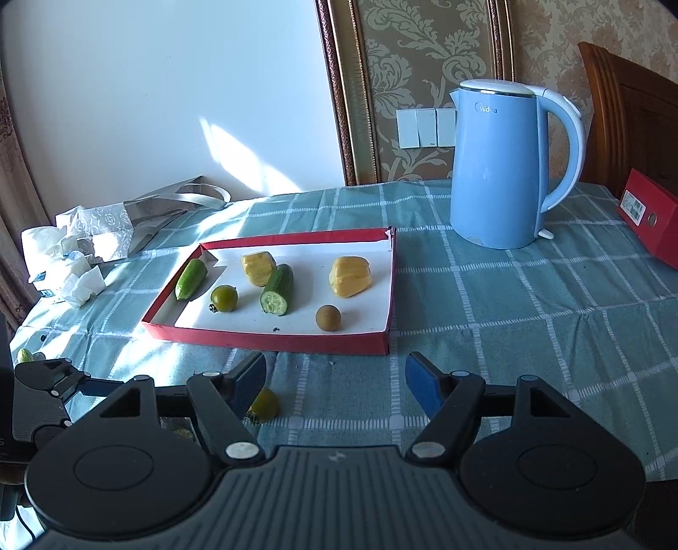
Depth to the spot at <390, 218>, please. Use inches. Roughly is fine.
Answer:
21 inches or so.
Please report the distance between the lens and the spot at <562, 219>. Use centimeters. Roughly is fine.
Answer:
Roughly 44 centimeters from the viewpoint.
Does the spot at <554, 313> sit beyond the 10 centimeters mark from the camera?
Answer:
Yes.
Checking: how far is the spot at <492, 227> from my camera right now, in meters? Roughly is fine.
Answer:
Around 0.40 meters.
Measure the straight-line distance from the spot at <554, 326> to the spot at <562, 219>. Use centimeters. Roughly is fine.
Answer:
Close to 27 centimeters.
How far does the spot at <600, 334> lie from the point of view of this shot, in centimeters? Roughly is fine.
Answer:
26 centimeters, roughly.
